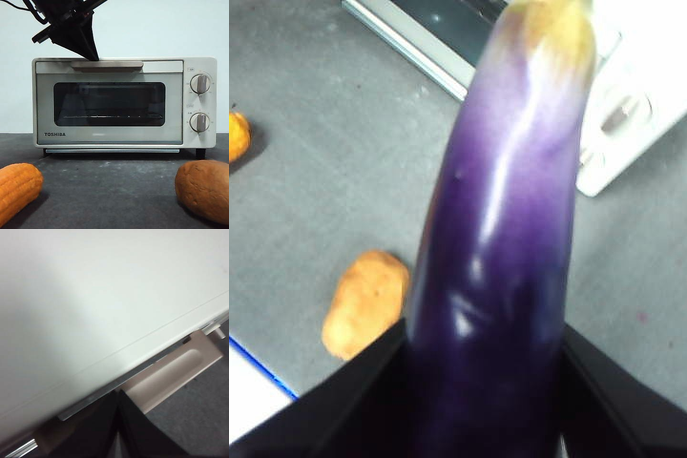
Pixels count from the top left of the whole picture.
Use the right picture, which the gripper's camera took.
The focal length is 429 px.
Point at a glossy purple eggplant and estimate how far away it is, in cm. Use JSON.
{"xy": [497, 266], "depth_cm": 8.4}
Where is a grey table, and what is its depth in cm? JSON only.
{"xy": [326, 171], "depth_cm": 41.6}
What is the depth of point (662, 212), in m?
0.466
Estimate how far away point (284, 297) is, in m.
0.373
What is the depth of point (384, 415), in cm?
9.3
